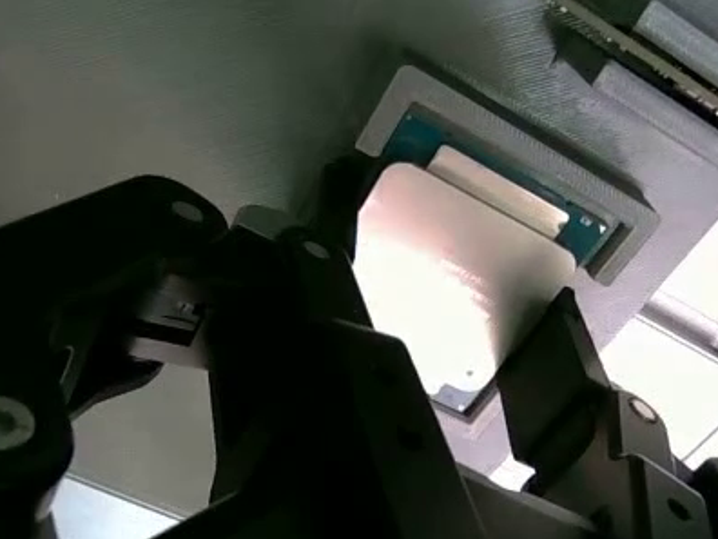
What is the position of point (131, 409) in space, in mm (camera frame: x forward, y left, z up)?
(176, 56, -34)

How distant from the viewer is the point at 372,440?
78mm

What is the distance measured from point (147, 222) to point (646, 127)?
9.3 cm

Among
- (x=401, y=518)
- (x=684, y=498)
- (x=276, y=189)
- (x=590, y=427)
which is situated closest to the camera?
(x=401, y=518)

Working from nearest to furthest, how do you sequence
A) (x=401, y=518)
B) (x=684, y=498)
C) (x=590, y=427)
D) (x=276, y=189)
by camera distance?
(x=401, y=518), (x=684, y=498), (x=590, y=427), (x=276, y=189)

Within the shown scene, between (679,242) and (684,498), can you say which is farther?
(679,242)

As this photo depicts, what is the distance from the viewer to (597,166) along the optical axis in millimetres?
141

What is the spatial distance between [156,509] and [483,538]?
0.474ft

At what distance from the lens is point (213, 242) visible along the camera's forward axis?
0.371ft

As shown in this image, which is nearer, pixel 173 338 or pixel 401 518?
pixel 401 518

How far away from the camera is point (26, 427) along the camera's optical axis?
6.9 centimetres

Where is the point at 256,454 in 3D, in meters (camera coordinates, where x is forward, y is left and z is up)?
(0.095, 0.014, -0.025)

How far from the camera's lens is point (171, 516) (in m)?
0.196

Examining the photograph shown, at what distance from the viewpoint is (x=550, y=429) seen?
0.130 metres

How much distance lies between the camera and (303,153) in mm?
144

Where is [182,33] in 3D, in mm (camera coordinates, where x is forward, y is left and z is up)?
(134, 32, 43)

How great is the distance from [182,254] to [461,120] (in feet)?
0.178

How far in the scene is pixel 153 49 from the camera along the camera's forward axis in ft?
0.443

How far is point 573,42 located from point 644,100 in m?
0.021

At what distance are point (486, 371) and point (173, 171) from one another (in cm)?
7.7

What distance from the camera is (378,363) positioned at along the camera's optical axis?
92mm

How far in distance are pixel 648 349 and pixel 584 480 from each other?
0.069 m

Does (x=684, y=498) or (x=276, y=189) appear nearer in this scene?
(x=684, y=498)
